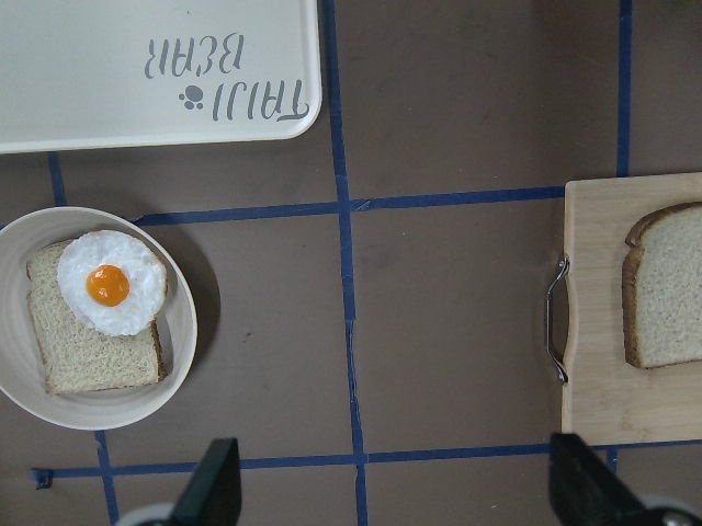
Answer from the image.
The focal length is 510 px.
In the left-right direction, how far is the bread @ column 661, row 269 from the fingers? 0.242 metres right
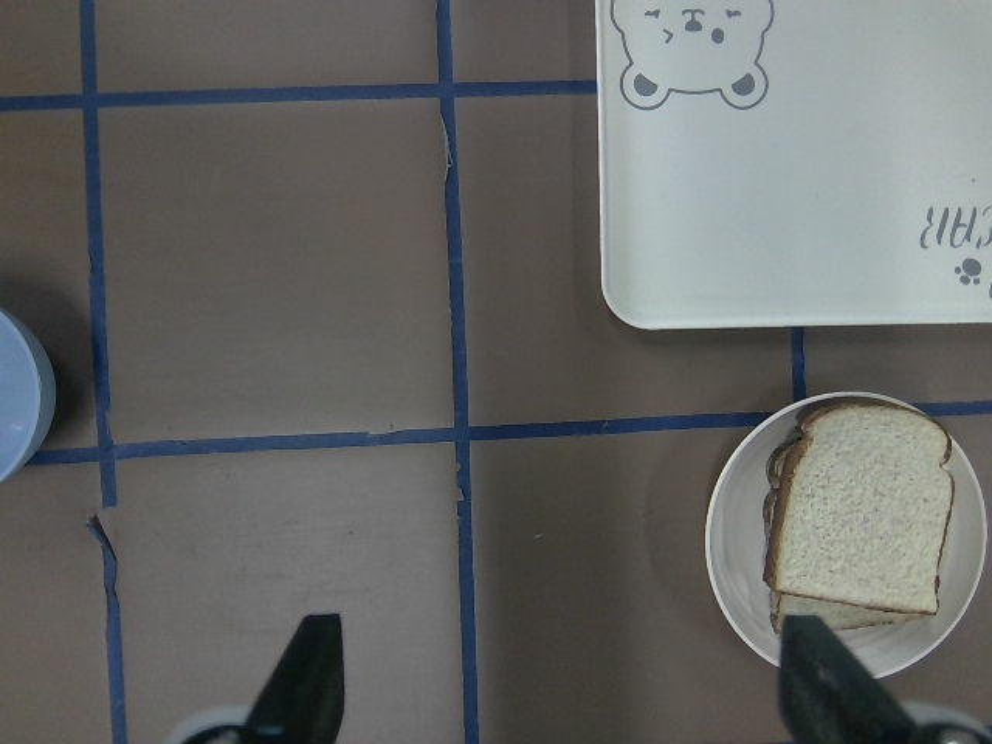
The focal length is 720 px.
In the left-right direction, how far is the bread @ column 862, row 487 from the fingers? 0.227 metres right
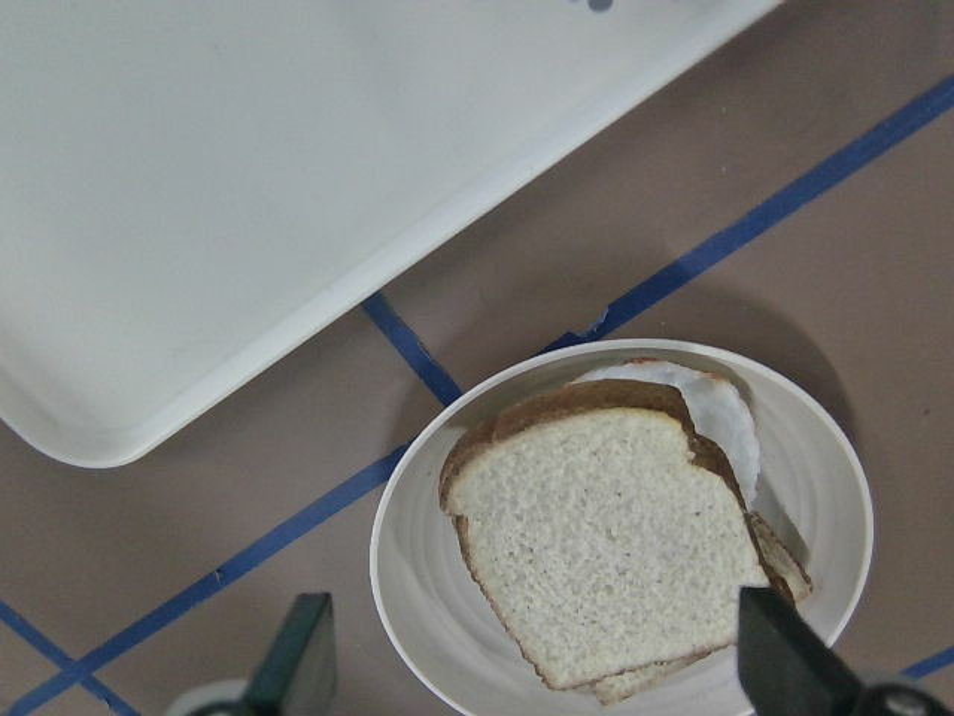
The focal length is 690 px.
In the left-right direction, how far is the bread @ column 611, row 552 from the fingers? 0.035 metres right
